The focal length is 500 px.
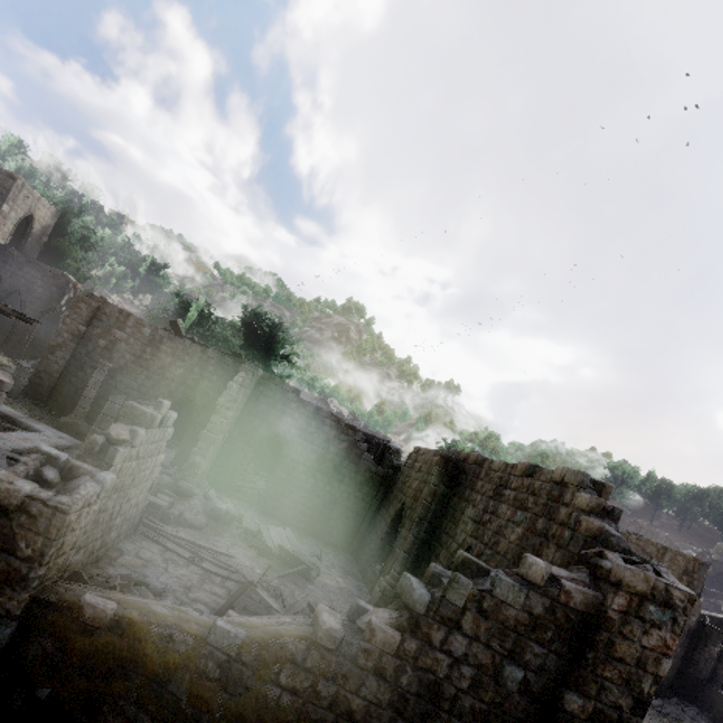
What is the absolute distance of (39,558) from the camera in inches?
274

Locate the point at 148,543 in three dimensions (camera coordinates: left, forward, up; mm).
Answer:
(6374, 14063, -5459)

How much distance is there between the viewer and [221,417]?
2217 centimetres

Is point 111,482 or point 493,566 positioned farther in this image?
point 493,566

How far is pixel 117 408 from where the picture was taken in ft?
56.0

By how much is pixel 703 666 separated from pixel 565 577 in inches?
1658

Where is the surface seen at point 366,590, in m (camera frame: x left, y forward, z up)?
(-0.17, 21.18, -10.08)

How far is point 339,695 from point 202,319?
38114mm

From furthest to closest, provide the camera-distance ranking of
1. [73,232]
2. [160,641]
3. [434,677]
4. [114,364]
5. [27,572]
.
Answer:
[73,232], [114,364], [434,677], [160,641], [27,572]

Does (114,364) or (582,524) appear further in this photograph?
(114,364)

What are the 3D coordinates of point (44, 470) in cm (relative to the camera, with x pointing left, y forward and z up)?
(531, 784, -183)

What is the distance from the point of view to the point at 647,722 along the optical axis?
110 ft

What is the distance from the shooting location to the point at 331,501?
27.2 meters

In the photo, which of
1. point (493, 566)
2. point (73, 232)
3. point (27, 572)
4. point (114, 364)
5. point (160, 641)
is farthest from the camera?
point (73, 232)

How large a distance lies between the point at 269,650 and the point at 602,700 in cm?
541

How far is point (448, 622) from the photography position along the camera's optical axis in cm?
810

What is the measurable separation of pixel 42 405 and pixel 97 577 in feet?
62.1

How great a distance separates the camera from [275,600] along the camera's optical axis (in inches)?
575

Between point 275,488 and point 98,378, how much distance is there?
10.8 meters

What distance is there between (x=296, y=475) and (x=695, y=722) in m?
33.2

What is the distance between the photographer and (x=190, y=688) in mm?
7387

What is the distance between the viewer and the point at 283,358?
56393 mm

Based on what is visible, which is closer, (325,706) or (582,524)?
(325,706)
